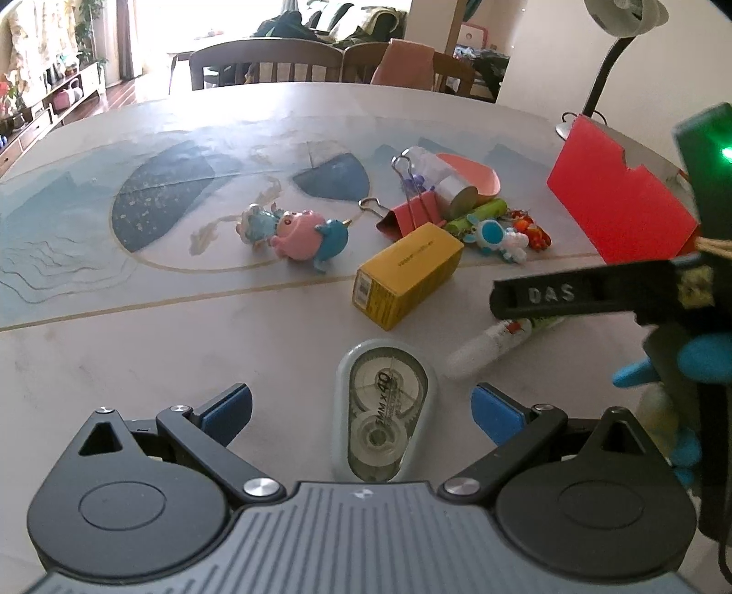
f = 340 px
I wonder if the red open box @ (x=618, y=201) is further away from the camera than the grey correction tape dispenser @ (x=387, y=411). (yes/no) yes
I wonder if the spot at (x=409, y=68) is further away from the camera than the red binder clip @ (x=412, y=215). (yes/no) yes
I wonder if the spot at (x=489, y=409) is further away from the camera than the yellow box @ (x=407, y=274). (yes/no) no
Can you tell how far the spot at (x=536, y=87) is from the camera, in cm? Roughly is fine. 83 centimeters
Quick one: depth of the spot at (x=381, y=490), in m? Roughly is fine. 0.06 meters
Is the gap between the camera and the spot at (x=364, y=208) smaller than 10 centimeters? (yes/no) no
